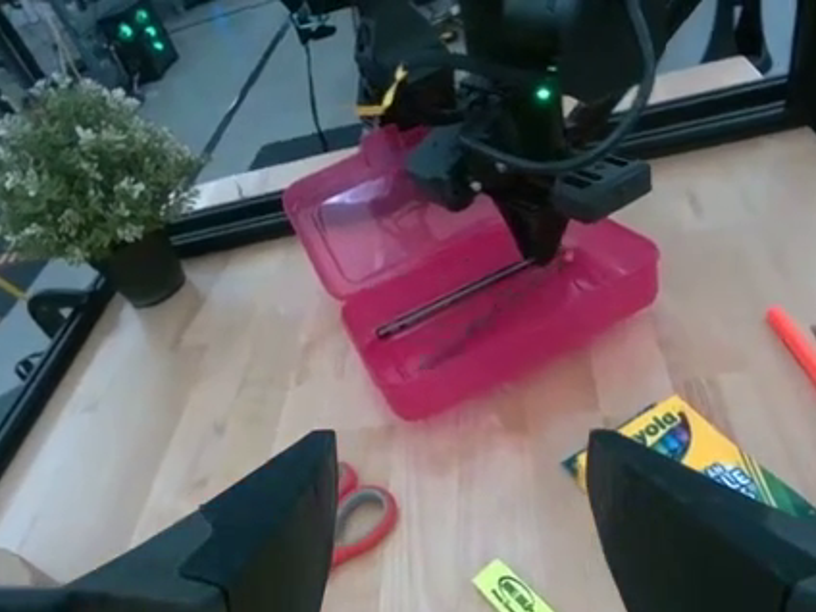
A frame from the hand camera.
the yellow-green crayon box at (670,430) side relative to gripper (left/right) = right
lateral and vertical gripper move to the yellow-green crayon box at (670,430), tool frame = 0.134 meters to the right / 0.103 meters down
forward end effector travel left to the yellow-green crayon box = 0.213 meters
